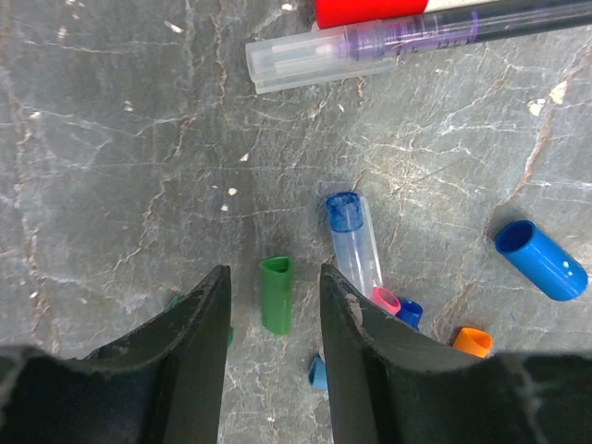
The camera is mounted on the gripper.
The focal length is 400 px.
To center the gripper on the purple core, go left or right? right
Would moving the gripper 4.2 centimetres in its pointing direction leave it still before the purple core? no
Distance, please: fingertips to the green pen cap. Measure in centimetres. around 1.0 centimetres
